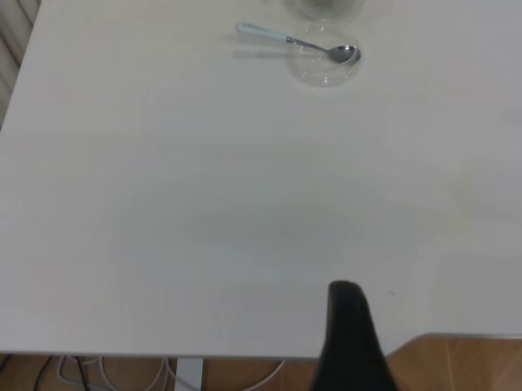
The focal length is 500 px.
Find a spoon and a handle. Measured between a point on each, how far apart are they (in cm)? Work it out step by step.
Spoon: at (341, 54), depth ≈ 58.7 cm
Handle: at (247, 28), depth ≈ 59.8 cm
Gap in the image plane ≈ 11.5 cm
Depth gap = 59.8 - 58.7 = 1.1 cm
Distance = √(gap in the image plane² + depth gap²) = √(11.5² + 1.1²) = 11.6 cm
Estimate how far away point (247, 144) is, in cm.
53.6
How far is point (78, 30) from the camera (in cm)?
61.2
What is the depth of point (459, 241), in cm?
48.2
